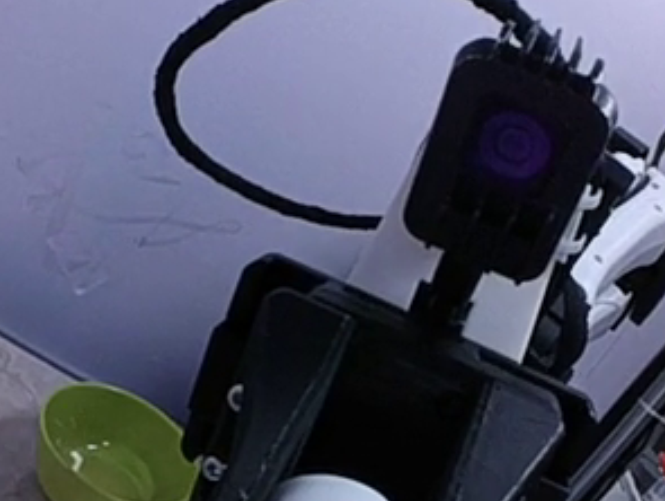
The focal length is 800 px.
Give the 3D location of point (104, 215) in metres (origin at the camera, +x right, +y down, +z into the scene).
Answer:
(-0.188, -0.031, 0.645)

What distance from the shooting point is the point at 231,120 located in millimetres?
622

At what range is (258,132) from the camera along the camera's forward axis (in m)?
0.625

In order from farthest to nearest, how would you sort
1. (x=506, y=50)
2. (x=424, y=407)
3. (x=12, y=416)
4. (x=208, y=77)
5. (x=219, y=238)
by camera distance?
1. (x=219, y=238)
2. (x=208, y=77)
3. (x=12, y=416)
4. (x=424, y=407)
5. (x=506, y=50)

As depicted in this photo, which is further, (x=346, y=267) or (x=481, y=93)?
(x=346, y=267)

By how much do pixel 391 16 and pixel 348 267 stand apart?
0.676 feet

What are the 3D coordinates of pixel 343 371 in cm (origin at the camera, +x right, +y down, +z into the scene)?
(0.3, 2.9, 18.8)

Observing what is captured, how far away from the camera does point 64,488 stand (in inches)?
17.44

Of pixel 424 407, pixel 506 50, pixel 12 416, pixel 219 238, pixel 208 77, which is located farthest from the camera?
pixel 219 238

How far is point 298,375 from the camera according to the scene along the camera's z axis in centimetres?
16.1

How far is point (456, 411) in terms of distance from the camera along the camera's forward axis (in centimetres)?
18.4

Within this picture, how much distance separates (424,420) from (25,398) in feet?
1.423

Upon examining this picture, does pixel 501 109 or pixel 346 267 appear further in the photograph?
pixel 346 267

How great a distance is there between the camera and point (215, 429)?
187 mm

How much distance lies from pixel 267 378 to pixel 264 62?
1.578 feet

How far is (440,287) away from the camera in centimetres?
19.5

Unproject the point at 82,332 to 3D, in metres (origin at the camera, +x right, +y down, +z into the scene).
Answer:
(-0.221, 0.070, 0.678)

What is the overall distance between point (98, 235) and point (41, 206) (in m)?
0.055

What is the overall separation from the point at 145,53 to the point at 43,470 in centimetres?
32.9

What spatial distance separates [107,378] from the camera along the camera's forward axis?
690 mm

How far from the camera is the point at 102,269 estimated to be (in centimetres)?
66.0

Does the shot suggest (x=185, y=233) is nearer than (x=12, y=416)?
No

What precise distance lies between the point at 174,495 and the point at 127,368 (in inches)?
8.49
